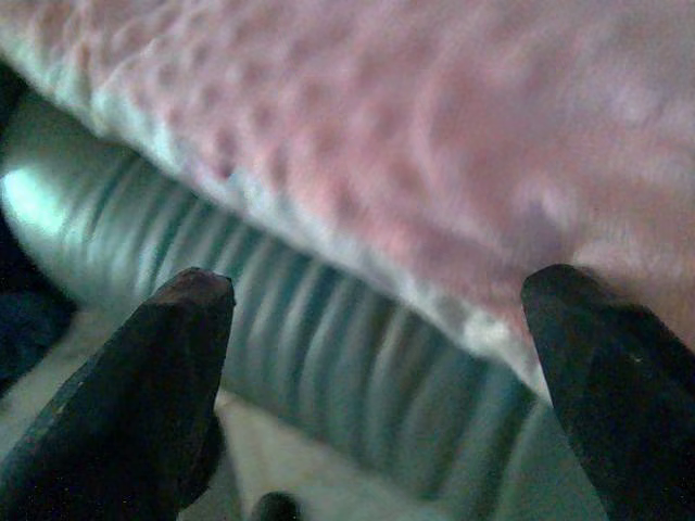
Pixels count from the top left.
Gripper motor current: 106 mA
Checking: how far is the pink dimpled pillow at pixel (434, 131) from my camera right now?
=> Roughly 103 mm.
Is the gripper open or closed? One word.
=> Open
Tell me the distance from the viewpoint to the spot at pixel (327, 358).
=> Roughly 159 mm.
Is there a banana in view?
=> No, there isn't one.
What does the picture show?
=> Two dark gripper fingers are spread in front of a pink, dimpled fabric item with a pale edge, lying over a ribbed grey-green surface.
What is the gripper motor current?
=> The gripper motor current is 106 mA.
